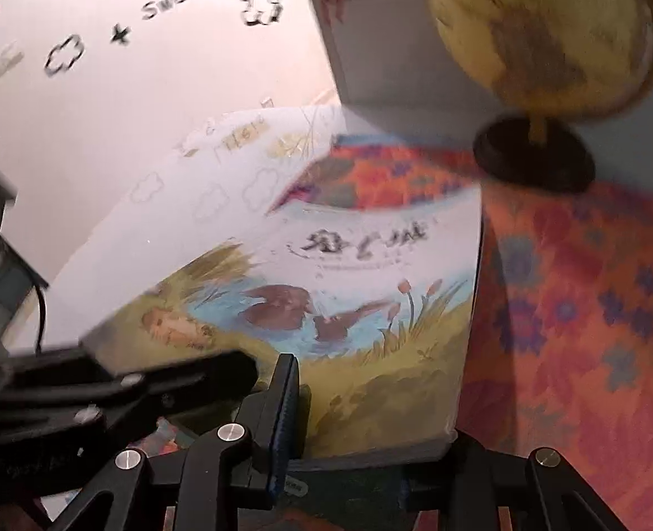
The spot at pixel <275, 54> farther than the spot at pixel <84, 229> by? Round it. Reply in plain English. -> Around 64 cm deeper.
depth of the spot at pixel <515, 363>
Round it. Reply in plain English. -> About 18 cm.
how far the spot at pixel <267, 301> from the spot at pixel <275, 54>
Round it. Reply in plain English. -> About 204 cm.
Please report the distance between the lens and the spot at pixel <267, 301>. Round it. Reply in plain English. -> The spot at pixel <267, 301> sits about 18 cm away.
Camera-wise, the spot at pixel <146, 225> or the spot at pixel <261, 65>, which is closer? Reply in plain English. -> The spot at pixel <146, 225>, it seems.
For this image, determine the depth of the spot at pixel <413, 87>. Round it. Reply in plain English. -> Roughly 41 cm.
